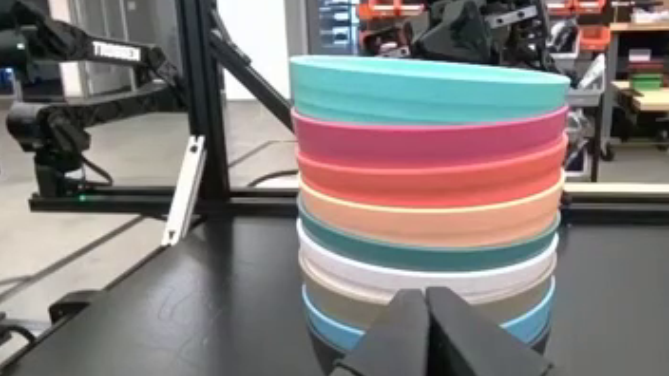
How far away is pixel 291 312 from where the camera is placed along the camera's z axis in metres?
0.543

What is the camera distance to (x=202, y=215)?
81.9 centimetres

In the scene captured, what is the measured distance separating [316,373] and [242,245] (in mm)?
283

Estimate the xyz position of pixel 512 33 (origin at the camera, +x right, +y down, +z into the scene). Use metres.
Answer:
(0.166, -0.143, 0.572)

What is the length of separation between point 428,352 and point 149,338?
1.518 feet

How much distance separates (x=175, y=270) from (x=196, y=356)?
181mm

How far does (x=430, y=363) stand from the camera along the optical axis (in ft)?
0.277

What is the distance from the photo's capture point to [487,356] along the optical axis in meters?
0.076

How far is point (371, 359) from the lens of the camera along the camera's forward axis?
0.249ft

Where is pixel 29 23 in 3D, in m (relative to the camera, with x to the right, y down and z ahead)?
(-0.350, -0.188, 0.734)

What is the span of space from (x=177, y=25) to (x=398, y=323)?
0.734 metres

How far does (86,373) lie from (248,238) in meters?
0.304

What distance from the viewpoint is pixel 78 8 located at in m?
5.388

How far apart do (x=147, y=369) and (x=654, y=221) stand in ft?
1.957

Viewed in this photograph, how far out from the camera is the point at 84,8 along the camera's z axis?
5.389 metres

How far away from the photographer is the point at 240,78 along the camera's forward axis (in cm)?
77.7

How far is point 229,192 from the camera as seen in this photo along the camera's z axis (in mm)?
831

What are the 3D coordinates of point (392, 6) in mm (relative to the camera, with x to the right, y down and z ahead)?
(246, -756, 2604)
